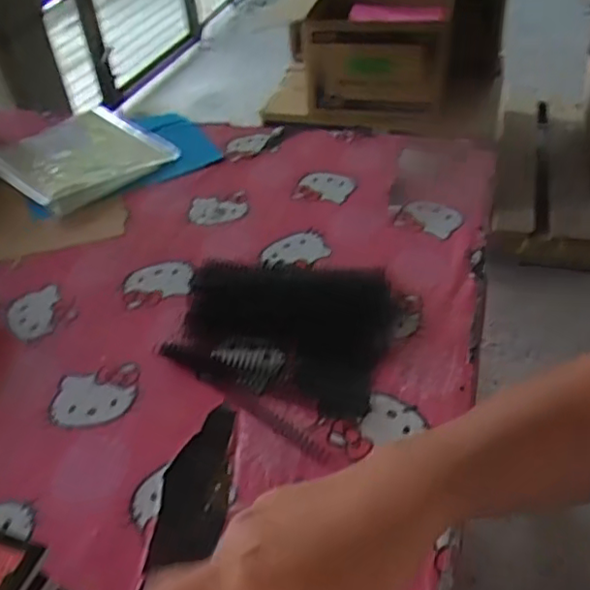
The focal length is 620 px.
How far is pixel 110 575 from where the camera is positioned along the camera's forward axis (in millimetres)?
457

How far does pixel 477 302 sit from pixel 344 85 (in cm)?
144.7

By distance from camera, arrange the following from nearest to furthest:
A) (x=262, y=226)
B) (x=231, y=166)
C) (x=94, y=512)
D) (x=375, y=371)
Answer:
(x=94, y=512) → (x=375, y=371) → (x=262, y=226) → (x=231, y=166)

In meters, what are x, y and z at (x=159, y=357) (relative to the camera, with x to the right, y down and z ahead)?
(-0.132, 0.061, 0.609)

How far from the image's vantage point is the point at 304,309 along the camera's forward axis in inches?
25.41

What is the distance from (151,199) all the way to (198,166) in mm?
95

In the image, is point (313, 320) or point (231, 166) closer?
point (313, 320)

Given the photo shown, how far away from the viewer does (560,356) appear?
1.791 meters

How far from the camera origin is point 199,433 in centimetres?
54.4

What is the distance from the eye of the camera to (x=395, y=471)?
281mm

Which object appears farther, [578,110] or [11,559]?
[578,110]

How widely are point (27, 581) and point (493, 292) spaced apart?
1.660 metres

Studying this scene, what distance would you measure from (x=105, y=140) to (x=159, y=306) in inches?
16.68

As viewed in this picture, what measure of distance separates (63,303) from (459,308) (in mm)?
431

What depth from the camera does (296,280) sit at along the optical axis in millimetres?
686

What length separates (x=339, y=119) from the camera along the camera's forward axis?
2069mm

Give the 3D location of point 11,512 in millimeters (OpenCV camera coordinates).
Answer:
(-229, 176, 504)

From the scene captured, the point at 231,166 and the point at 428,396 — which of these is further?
the point at 231,166

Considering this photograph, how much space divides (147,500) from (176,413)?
0.088m

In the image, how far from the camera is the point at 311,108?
2007 millimetres

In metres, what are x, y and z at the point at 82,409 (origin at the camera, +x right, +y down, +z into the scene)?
(-0.197, 0.106, 0.580)

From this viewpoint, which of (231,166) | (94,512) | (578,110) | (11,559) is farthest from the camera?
(578,110)

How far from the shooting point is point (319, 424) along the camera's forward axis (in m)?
0.541
